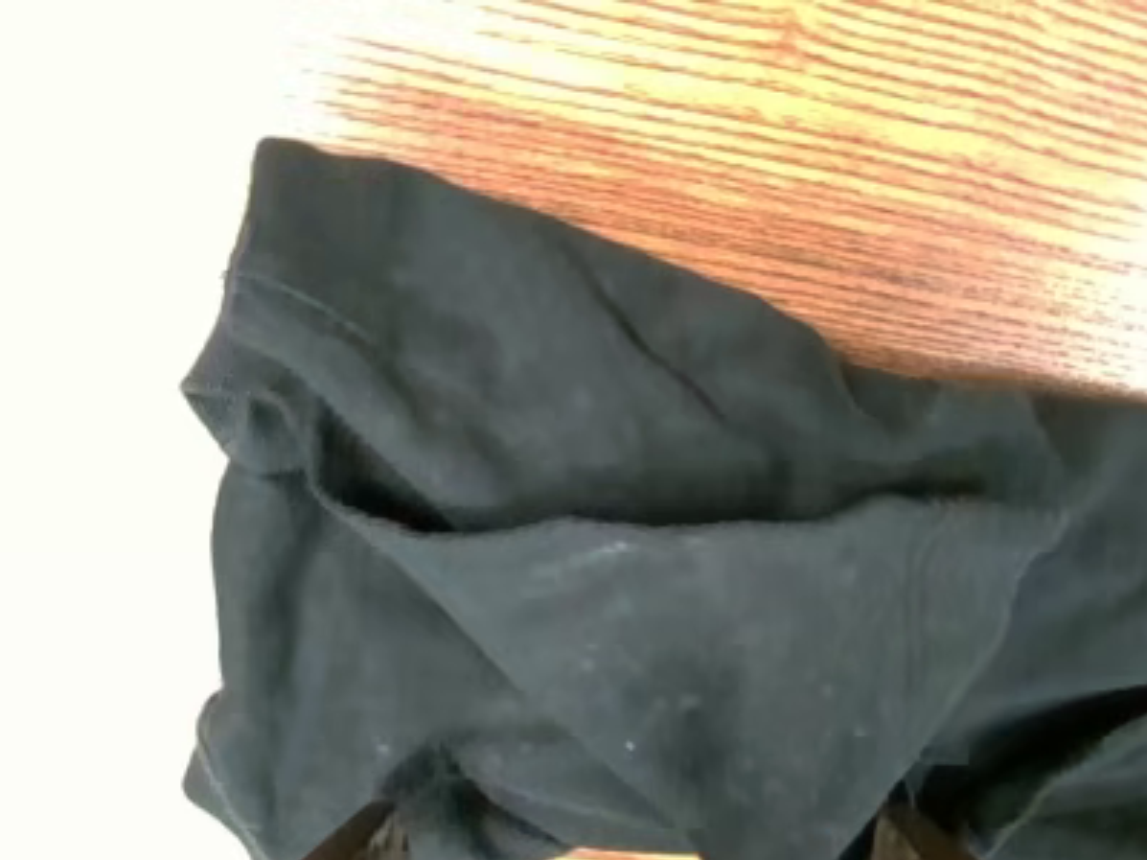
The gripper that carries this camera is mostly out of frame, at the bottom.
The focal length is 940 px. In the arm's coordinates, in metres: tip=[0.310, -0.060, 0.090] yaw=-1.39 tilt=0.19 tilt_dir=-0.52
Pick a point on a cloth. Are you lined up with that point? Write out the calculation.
Cloth: pixel (682, 588)
Spot straight below the gripper: (585, 557)
Error right in the image ≈ 0.018 m
Error up in the image ≈ -0.006 m
Image right, in the arm's axes = (cos(yaw), sin(yaw)) = (cos(-1.39), sin(-1.39)) = (0.180, -0.984)
Image up, in the arm's axes = (-sin(yaw), cos(yaw)) = (0.984, 0.180)
Move = error right * image right + error up * image up = 0.018 * (0.180, -0.984) + (-0.006) * (0.984, 0.180) = (-0.003, -0.019) m
New position = tip + move = (0.310, -0.060) + (-0.003, -0.019) = (0.307, -0.079) m
Length of the move = sqrt((-0.003)^2 + (-0.019)^2) = 0.019 m
Lined up (within 0.02 m)? 0.019 < 0.02, so yes
